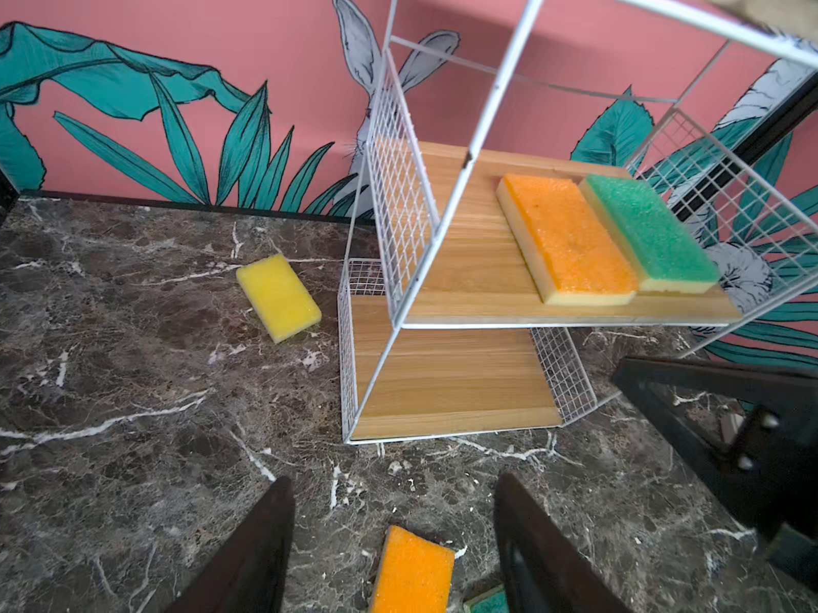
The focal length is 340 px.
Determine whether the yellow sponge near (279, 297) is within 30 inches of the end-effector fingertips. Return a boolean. true
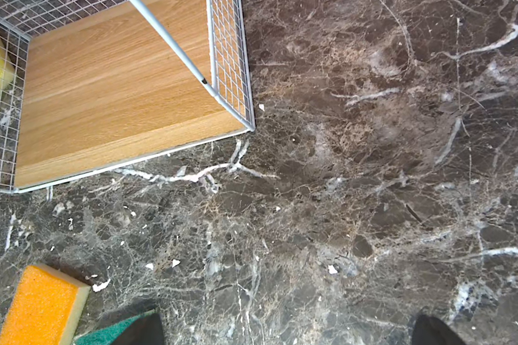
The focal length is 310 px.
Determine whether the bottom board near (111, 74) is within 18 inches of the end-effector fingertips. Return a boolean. true
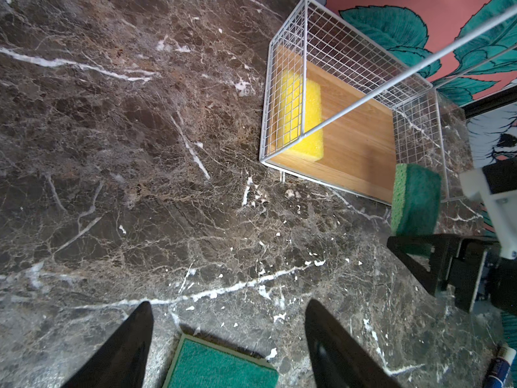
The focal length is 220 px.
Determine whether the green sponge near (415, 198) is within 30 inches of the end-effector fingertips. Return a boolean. true
